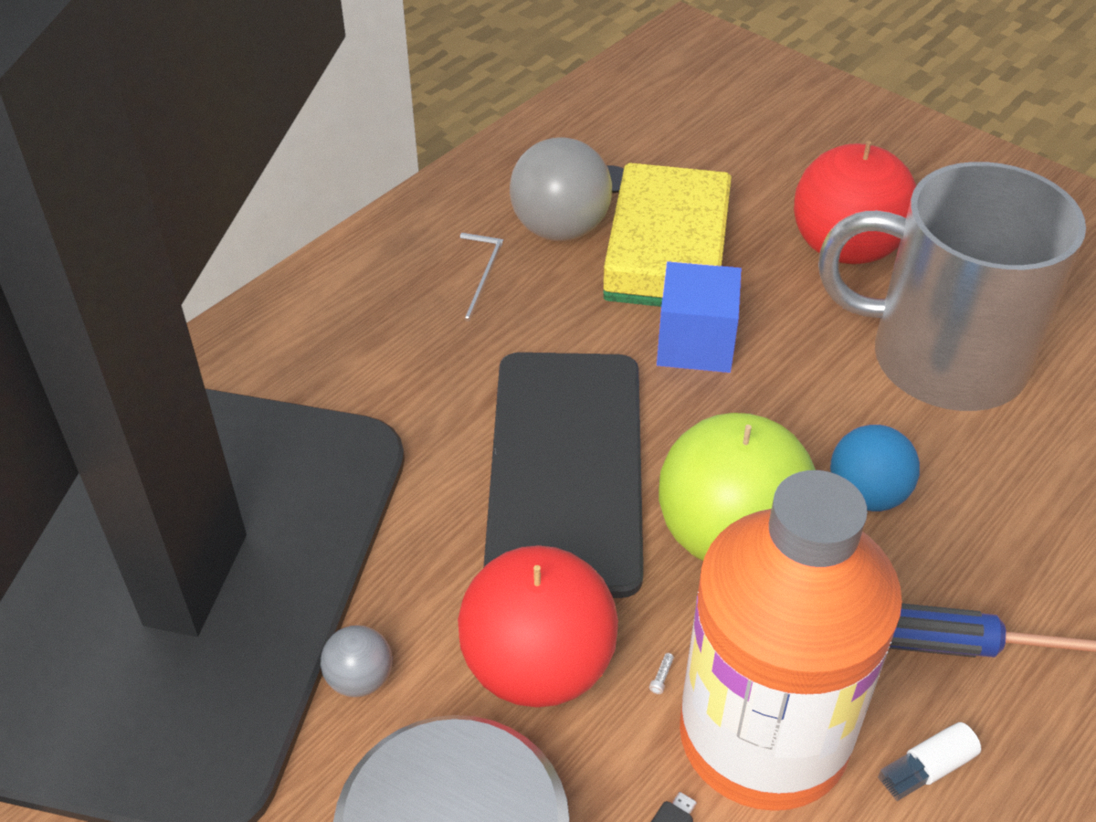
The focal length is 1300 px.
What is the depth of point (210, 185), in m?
0.549
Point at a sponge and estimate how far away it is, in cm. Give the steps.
Pixel: (663, 228)
Endpoints: (612, 230), (723, 243)
Size in pixels = sqrt((723 - 612)^2 + (243 - 230)^2) = 112 px
Real size: about 6.0 cm
Distance from the camera = focal length * real size / size in pixels = 1300 * 6.0 / 112 = 69.6 cm
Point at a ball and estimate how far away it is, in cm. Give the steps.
Pixel: (356, 661)
Endpoints: (331, 636), (381, 686)
Size in pixels = sqrt((381 - 331)^2 + (686 - 636)^2) = 71 px
Real size: about 2.8 cm
Distance from the camera = focal length * real size / size in pixels = 1300 * 2.8 / 71 = 51.3 cm
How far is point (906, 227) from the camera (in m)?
0.615
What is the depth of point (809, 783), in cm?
49.1
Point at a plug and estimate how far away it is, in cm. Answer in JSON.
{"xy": [930, 760], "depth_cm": 50.3}
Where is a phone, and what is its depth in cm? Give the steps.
Pixel: (569, 462)
Endpoints: (492, 466), (640, 477)
Size in pixels = sqrt((640 - 492)^2 + (477 - 466)^2) = 148 px
Real size: about 7.0 cm
Distance from the camera = focal length * real size / size in pixels = 1300 * 7.0 / 148 = 61.5 cm
